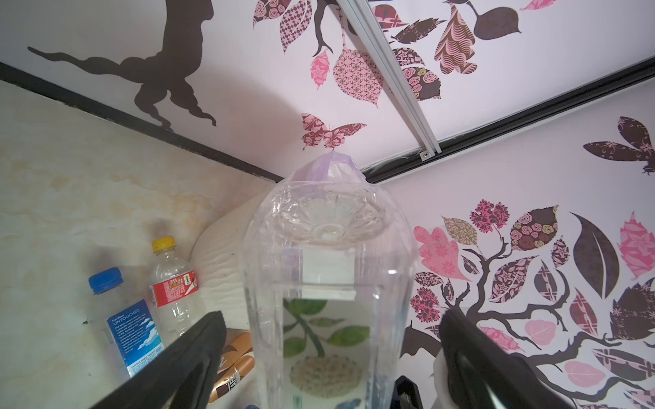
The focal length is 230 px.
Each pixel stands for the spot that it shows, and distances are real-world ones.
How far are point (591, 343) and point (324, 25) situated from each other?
0.76 m

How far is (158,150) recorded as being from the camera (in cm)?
43.6

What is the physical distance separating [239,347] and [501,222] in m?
0.66

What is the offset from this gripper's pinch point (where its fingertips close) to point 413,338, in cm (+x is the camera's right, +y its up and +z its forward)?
(23.4, -33.1, 55.2)

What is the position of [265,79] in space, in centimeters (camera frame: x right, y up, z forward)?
(-12.5, 20.4, 43.3)

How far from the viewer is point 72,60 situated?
0.34 meters

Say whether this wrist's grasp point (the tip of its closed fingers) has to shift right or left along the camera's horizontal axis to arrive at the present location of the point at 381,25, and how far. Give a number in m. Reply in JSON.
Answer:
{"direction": "right", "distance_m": 0.080}

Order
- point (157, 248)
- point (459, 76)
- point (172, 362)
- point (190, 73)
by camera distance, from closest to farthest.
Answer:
point (172, 362)
point (157, 248)
point (190, 73)
point (459, 76)

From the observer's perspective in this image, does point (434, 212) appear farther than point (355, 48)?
Yes

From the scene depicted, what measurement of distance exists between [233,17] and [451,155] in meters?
0.63

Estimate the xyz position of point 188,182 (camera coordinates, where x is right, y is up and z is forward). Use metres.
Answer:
(-0.291, 0.022, 0.465)

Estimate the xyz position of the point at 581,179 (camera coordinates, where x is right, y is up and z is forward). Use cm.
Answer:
(57.6, 3.1, 52.5)

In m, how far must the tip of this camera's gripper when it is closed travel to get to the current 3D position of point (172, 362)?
0.05

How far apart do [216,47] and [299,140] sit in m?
0.29

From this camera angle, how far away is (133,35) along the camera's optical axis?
330 millimetres

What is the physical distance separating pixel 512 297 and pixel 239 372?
613mm

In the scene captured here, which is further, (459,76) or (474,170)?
(474,170)

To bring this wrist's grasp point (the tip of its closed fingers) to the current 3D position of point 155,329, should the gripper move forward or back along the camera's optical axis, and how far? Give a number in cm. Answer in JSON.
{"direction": "forward", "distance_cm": 22.0}

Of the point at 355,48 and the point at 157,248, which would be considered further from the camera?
the point at 355,48

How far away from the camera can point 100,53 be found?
1.122ft

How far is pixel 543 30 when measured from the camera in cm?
39.9

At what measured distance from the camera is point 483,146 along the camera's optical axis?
655mm

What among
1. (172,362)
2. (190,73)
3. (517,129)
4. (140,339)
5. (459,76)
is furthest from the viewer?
(517,129)

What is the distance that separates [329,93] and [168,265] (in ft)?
1.36

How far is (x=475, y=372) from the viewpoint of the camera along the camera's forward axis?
80 millimetres

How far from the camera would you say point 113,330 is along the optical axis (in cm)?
28.1

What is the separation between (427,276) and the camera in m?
0.66
